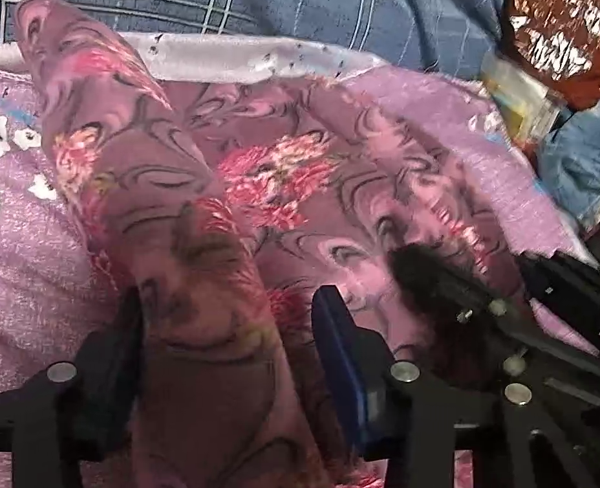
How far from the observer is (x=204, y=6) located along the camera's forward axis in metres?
0.251

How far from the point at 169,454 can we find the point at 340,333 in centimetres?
5.4

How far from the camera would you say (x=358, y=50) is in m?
0.356

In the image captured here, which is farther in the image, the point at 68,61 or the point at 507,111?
the point at 507,111

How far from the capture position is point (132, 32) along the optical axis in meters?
0.233

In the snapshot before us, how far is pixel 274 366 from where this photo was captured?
9.9 centimetres

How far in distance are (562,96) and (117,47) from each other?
593 millimetres

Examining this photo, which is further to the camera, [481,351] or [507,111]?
[507,111]

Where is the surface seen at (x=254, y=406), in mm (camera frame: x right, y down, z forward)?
(-10, 41, 93)

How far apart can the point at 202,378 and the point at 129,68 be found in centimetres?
11.5

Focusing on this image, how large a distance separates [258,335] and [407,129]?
0.152 m

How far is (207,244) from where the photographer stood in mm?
110

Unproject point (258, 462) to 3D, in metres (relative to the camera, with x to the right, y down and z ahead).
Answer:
(-0.008, 0.054, 0.088)

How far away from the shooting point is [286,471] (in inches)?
3.53

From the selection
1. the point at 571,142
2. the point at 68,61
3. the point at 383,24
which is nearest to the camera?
the point at 68,61

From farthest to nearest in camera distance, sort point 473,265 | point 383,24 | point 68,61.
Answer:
point 383,24 → point 473,265 → point 68,61

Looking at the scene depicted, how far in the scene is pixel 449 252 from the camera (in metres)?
0.164

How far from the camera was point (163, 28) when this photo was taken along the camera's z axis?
0.810 ft

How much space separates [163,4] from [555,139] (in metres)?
0.520

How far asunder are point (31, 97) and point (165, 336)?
0.180 m

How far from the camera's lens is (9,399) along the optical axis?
0.210 ft

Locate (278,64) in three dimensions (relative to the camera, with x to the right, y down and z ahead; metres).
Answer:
(-0.015, -0.151, 0.313)

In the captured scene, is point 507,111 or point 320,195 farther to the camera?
point 507,111
